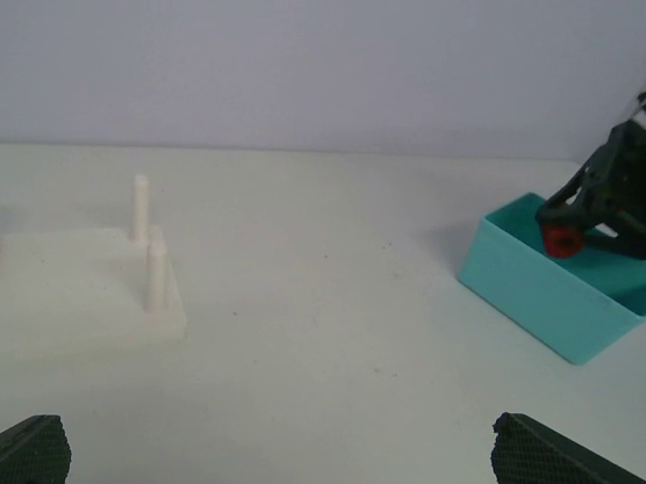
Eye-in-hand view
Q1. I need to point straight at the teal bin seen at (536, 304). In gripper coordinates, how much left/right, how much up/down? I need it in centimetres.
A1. Go 22.4 centimetres right and 11.0 centimetres down.

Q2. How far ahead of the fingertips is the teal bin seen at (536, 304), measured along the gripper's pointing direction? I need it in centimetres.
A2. Approx. 26.9 centimetres.

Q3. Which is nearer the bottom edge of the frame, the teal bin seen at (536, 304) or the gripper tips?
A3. The gripper tips are nearer the bottom of the frame than the teal bin seen at (536, 304).

